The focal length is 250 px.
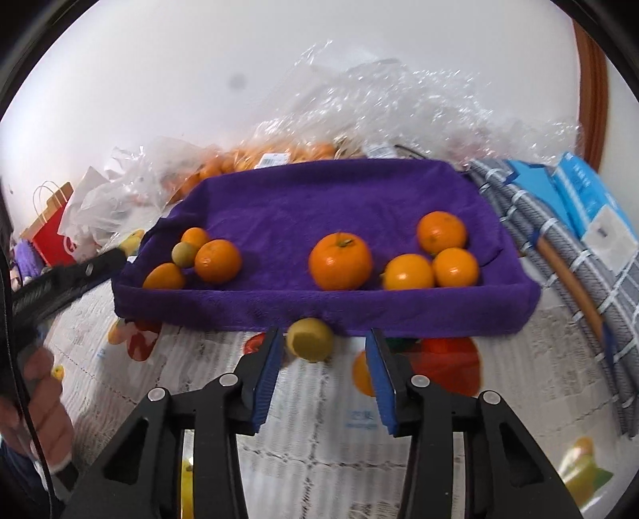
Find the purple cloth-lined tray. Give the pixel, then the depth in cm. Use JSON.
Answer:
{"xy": [320, 311], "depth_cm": 14.0}

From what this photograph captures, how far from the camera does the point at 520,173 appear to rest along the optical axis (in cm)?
20.2

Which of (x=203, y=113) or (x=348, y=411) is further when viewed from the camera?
(x=203, y=113)

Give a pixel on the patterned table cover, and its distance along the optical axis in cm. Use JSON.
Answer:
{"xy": [320, 439], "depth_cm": 11.1}

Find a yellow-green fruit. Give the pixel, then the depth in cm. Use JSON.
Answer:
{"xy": [310, 339], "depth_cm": 13.4}

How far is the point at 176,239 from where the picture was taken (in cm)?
23.6

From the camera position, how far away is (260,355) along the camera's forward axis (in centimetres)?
9.2

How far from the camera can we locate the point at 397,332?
143 mm

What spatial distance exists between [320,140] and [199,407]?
36.7cm

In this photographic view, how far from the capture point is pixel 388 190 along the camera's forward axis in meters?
0.267

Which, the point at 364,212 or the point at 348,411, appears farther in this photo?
the point at 364,212

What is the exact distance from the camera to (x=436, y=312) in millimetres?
131

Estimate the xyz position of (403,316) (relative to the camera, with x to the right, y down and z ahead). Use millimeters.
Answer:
(46, 26, 136)

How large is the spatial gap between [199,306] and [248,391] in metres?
0.101

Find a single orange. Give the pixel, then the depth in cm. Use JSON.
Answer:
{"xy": [340, 262], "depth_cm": 15.5}

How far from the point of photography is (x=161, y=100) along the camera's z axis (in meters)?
0.341

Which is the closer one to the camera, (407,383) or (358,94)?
(407,383)

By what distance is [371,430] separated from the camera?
111 mm

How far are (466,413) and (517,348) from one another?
10.8 centimetres

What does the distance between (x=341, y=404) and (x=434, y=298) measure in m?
0.079

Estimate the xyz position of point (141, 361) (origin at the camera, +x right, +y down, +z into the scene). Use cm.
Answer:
(-15.2, 7.5, 15.2)
